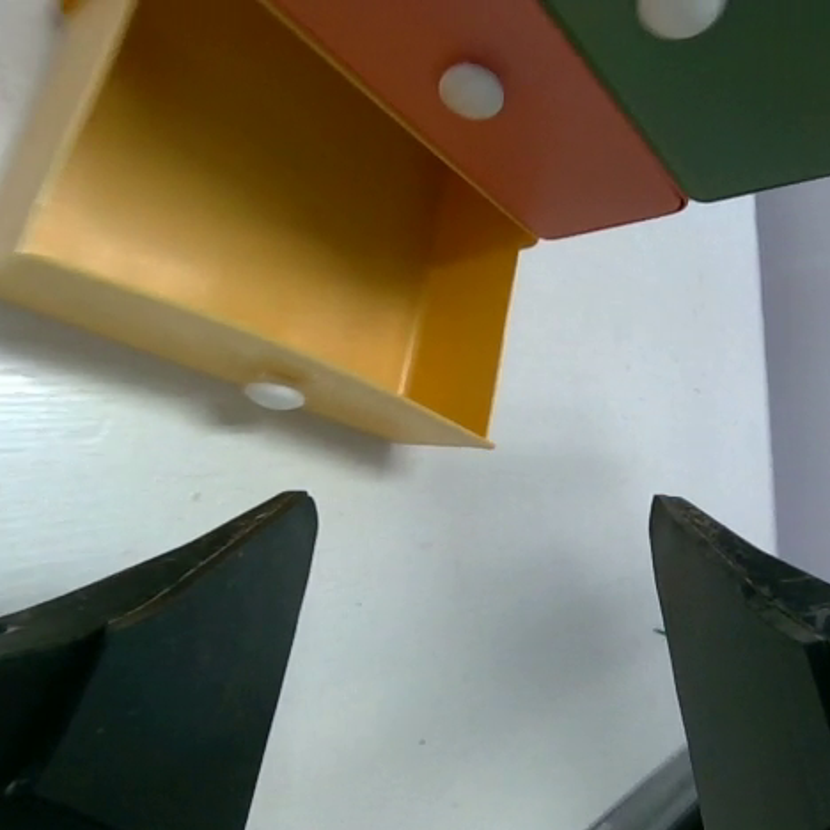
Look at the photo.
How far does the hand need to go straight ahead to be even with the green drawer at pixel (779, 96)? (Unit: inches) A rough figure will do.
5
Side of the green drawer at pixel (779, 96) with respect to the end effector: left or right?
right
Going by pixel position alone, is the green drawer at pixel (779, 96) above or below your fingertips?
above
